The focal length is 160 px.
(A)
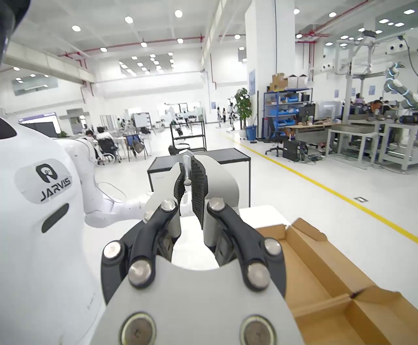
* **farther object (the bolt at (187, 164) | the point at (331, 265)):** the point at (331, 265)
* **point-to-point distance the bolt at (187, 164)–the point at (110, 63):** 8.0 m
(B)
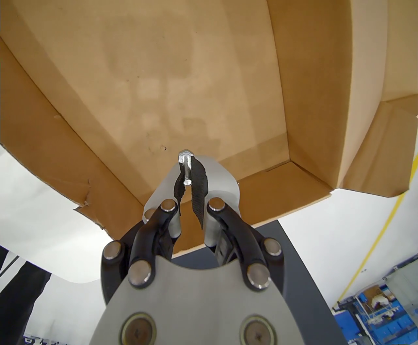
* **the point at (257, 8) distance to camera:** 0.1 m
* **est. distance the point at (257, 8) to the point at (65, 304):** 3.0 m
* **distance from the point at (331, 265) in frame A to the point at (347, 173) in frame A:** 3.1 m
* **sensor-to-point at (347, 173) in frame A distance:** 2.7 m
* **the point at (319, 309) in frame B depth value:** 0.5 m
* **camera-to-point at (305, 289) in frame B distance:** 0.6 m
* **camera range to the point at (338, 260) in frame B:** 2.2 m
